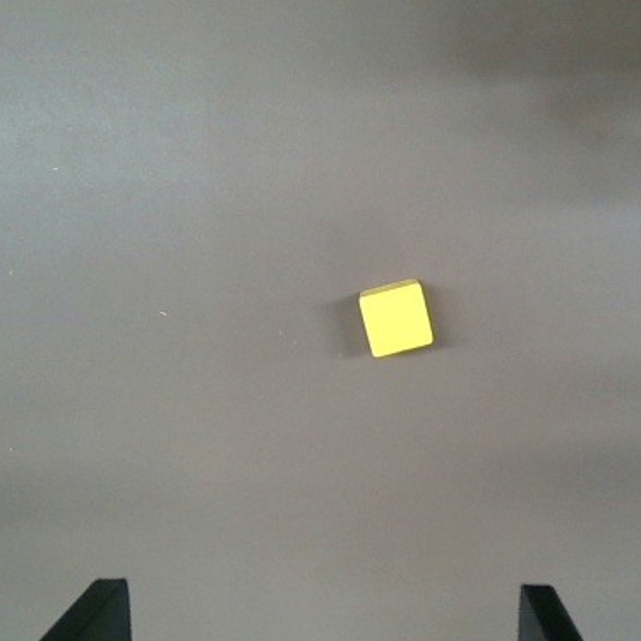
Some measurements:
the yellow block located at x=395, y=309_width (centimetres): 4.8
